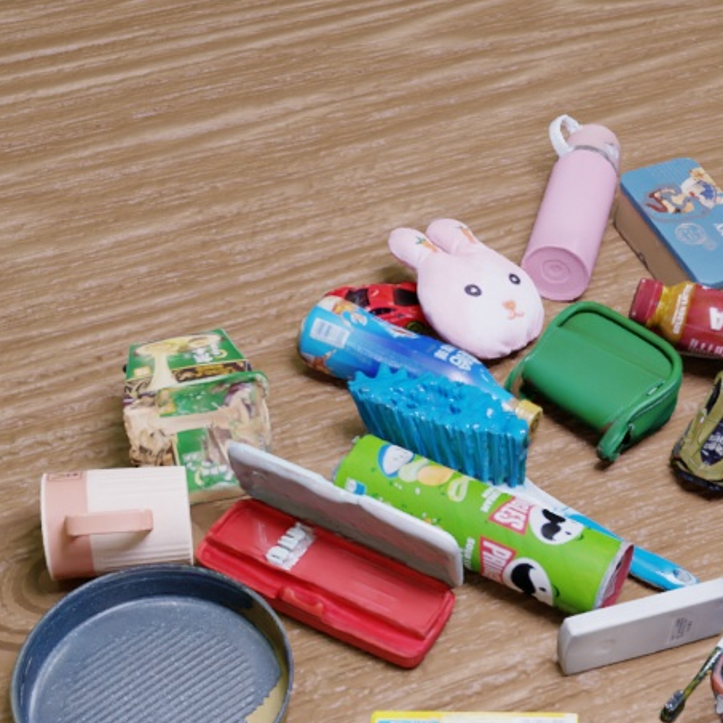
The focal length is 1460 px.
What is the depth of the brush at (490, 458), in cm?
116.9
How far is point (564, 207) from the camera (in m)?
1.35
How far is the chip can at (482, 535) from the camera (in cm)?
113.9
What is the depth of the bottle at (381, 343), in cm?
124.4
